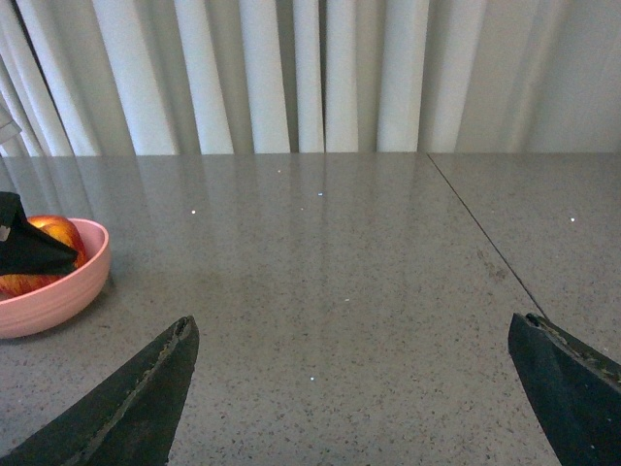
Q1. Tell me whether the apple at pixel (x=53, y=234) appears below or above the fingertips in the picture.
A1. Above

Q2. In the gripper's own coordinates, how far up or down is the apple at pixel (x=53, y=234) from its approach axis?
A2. Down: 4.0in

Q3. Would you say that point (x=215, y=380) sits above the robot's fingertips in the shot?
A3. No

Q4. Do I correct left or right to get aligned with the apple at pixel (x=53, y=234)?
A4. Left

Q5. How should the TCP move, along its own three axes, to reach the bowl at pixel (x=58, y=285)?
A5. Left: 7.9in / down: 4.3in / forward: 6.3in

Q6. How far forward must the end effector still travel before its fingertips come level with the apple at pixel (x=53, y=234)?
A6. 8.8in

